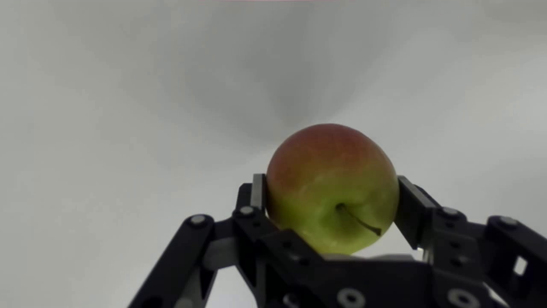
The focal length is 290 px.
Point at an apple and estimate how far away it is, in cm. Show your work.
Location: (328, 171)
Edge pixels: (275, 152), (390, 224)
Apparent size = √((390 − 275)² + (224 − 152)²) = 136 px
Real size ≈ 6.8 cm
Depth = focal length × real size ÷ apparent size = 290 × 6.8 ÷ 136 = 14.5 cm
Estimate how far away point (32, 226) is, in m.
0.215
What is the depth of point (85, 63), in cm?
17.9
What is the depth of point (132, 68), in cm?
18.3
